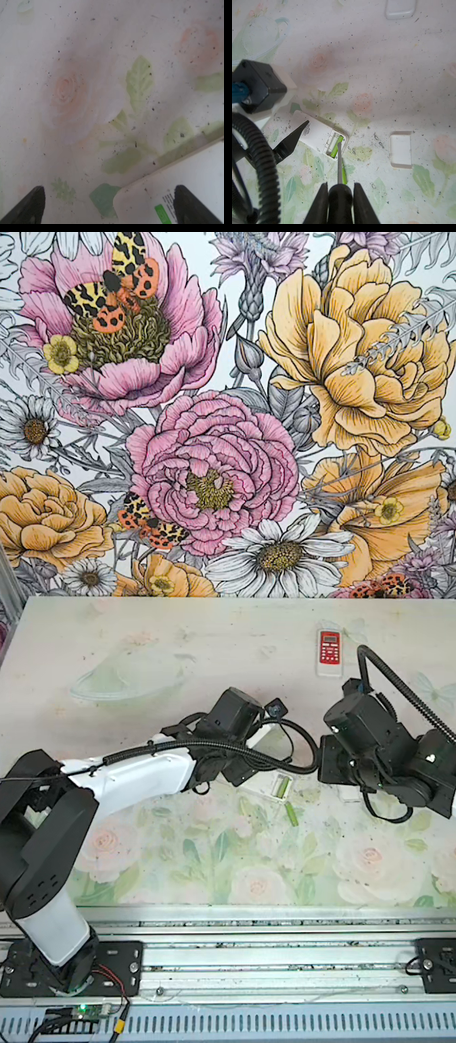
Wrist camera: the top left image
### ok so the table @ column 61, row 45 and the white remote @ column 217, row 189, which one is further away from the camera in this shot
The table, by depth.

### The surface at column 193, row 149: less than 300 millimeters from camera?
Yes.

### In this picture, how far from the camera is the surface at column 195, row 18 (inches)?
Approximately 5.7 inches.

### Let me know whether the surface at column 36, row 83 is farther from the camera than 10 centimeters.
Yes.

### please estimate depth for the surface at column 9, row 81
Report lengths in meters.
It's about 0.233 meters away.

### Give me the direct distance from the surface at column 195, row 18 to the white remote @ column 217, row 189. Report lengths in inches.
They're about 5.4 inches apart.

